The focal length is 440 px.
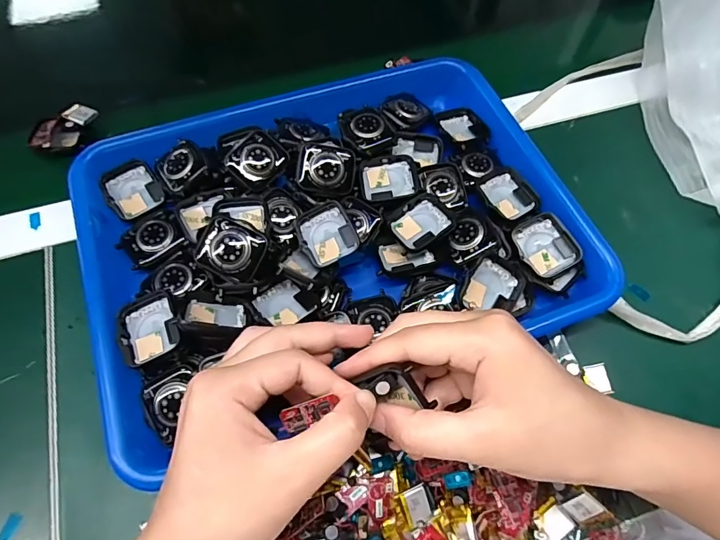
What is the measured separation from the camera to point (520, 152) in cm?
34.0

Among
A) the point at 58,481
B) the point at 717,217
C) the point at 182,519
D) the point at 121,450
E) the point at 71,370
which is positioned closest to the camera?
the point at 182,519

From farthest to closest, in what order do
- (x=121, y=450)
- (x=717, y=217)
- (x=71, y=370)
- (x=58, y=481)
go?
(x=717, y=217), (x=71, y=370), (x=58, y=481), (x=121, y=450)

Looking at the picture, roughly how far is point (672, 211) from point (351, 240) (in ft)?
0.87

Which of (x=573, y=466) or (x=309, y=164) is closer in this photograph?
(x=573, y=466)

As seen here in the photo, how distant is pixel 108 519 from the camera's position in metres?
0.28

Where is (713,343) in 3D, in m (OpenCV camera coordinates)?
(0.256, 0.054, 0.319)

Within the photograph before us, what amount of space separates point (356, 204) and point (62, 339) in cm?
22.7

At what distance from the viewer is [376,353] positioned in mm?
216

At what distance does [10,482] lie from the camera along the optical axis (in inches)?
10.36

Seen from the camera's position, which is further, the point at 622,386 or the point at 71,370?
the point at 622,386

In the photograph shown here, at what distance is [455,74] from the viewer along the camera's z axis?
1.232 feet

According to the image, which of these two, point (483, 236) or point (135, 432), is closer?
point (135, 432)

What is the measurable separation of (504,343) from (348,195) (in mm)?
166

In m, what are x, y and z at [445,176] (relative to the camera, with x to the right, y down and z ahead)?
(0.063, -0.069, 0.325)

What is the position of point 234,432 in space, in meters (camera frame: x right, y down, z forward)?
(-0.051, 0.066, 0.180)

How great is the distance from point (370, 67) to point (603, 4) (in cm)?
66.6

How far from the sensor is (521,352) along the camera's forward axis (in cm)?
19.4

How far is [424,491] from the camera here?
0.24 metres

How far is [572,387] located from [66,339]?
0.32 meters

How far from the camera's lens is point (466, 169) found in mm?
339

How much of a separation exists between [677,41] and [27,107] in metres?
1.70

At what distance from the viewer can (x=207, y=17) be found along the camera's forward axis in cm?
98.2
